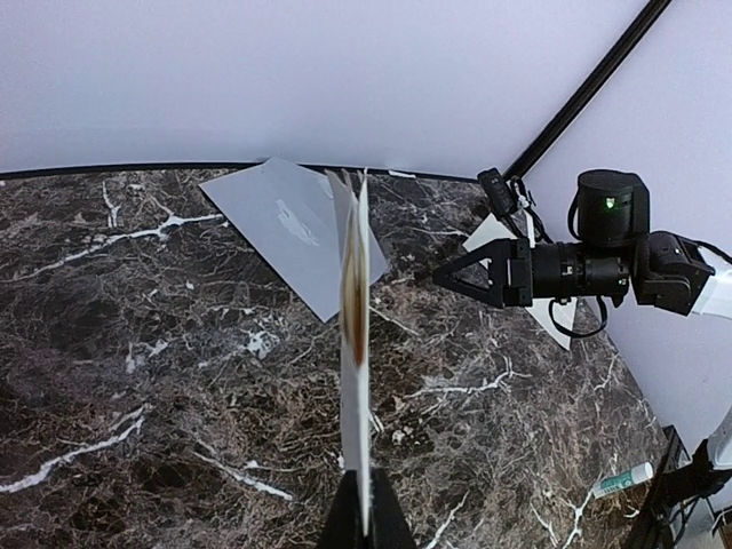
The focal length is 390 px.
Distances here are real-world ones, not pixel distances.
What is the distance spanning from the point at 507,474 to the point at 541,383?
0.17 metres

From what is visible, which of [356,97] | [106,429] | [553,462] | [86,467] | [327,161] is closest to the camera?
[86,467]

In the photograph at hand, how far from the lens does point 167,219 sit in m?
0.38

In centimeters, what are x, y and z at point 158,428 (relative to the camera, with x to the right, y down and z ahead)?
(-15.2, 11.7, 26.0)

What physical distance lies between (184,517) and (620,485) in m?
0.51

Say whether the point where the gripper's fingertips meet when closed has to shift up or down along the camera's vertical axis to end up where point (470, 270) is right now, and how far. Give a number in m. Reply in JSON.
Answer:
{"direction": "up", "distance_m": 0.060}

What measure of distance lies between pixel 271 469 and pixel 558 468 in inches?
14.54

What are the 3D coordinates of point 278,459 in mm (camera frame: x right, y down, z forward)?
(-63, 148, 292)

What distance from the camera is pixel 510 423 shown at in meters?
0.43

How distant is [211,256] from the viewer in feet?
1.25

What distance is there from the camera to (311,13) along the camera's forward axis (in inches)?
14.72

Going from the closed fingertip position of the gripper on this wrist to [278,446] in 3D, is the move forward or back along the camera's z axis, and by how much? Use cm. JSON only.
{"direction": "forward", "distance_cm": 20.6}

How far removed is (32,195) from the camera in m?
0.31

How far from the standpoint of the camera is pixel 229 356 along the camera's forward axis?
328 mm

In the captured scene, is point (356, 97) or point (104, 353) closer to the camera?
point (104, 353)

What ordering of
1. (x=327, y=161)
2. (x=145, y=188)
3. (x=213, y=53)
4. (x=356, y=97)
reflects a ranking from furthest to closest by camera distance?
(x=327, y=161) > (x=356, y=97) > (x=145, y=188) > (x=213, y=53)

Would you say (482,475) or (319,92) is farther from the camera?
(319,92)

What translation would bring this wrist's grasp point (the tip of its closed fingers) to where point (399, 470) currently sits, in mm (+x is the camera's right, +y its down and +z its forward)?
(38, 126, 240)

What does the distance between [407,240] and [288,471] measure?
363 mm

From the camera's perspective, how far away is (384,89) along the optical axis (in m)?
0.52

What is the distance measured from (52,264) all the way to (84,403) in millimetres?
137

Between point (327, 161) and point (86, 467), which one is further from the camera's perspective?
point (327, 161)

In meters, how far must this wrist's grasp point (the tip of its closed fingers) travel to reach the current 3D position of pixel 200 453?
0.23

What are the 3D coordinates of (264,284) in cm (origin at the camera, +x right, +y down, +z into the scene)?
(-9.3, 0.8, 39.4)

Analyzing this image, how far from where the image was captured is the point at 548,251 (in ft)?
1.18

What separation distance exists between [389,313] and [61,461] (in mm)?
363

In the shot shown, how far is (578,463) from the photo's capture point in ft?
1.44
